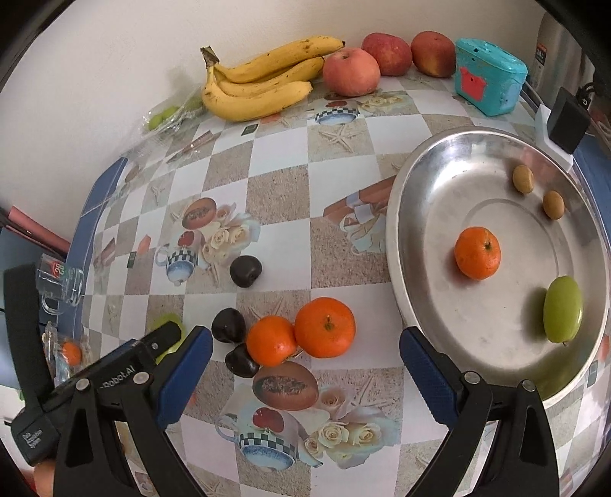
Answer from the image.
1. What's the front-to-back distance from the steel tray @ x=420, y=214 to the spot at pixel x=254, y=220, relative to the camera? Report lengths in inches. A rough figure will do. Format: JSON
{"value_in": 2}
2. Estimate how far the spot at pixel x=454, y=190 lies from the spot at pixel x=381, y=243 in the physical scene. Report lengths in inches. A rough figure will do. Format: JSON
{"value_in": 3}
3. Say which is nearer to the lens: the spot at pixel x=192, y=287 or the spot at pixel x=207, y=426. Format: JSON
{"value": "spot at pixel x=207, y=426"}
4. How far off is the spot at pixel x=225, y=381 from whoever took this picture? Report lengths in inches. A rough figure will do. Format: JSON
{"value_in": 7}
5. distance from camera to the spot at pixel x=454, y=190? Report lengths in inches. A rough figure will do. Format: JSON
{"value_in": 7}
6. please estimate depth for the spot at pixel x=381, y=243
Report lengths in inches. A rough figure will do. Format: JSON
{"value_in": 7}
